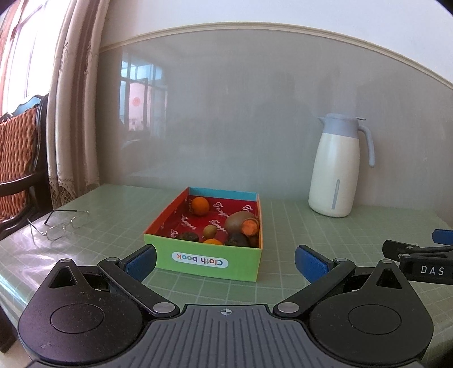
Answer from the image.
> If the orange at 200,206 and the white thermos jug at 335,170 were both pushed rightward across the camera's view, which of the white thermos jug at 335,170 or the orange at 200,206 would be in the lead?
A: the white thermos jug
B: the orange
A
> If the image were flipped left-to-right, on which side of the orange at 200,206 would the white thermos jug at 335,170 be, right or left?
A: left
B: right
A
